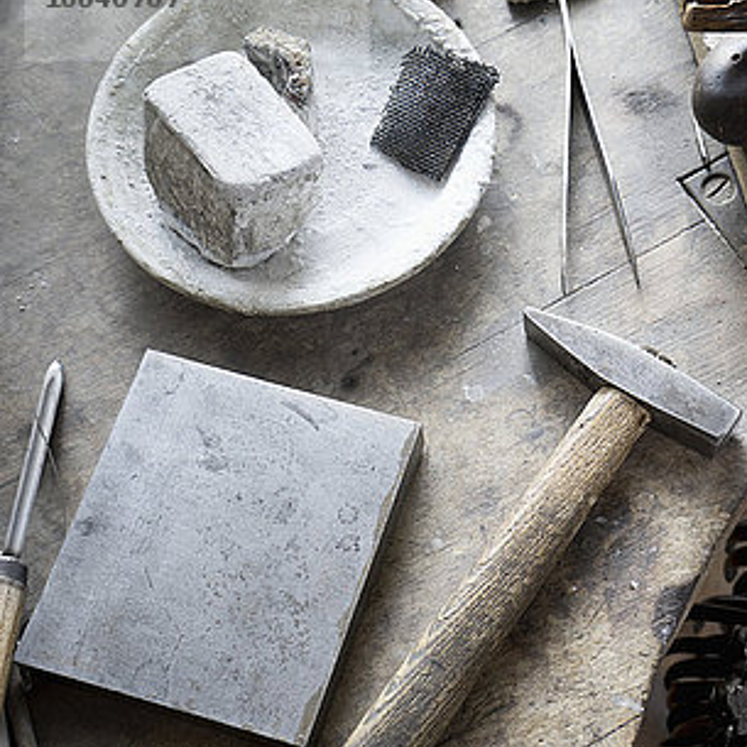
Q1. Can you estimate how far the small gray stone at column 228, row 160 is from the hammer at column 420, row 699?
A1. 19.4 centimetres

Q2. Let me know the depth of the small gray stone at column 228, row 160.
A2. 73.3 centimetres

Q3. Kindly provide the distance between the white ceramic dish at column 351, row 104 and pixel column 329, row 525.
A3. 16.8 centimetres

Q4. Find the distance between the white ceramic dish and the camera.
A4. 79.2 centimetres

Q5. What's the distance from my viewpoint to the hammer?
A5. 70.2 centimetres

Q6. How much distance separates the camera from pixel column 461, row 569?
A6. 74.2 centimetres

